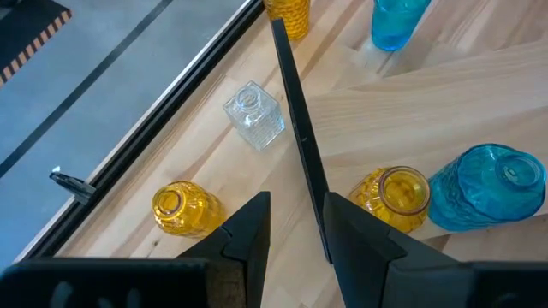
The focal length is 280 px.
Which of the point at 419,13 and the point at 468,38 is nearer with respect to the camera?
the point at 419,13

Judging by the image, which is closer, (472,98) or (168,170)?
(472,98)

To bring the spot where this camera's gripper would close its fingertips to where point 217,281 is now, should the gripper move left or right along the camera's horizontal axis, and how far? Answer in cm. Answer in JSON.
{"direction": "left", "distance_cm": 1.8}

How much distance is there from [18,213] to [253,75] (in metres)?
1.633

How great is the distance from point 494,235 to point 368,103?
20.9cm

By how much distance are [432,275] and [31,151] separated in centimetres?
200.1

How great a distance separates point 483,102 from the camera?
325 mm

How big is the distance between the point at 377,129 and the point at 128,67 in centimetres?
170.4

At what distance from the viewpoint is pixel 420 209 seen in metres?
0.190

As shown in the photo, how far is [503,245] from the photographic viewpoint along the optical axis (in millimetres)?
309

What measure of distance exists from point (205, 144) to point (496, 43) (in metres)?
0.449

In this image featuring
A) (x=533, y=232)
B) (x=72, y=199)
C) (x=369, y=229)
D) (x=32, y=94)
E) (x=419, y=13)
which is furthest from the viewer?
(x=32, y=94)

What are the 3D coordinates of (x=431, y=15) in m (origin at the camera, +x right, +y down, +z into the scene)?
(0.246, -0.222, 0.432)

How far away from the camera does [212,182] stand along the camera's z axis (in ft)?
1.262

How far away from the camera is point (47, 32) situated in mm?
1813

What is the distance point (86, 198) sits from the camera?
0.376m

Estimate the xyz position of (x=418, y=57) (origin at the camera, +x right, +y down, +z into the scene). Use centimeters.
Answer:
(21.2, -14.7, 40.9)

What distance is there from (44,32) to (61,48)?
0.203 m

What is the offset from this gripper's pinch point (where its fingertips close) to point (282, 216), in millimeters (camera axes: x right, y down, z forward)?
(-1, 58, 245)

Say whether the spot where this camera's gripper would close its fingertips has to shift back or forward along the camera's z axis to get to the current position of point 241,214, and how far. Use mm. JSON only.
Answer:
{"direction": "back", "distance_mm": 27}

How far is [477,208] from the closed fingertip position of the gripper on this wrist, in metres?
0.178

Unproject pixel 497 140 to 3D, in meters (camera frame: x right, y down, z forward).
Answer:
(0.248, -0.018, 0.308)

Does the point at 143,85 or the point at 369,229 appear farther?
the point at 143,85

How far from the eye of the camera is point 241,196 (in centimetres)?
37.2

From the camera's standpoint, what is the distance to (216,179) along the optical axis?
1.266ft

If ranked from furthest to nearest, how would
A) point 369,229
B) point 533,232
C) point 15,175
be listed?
point 15,175, point 533,232, point 369,229

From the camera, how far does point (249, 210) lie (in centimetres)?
8.5
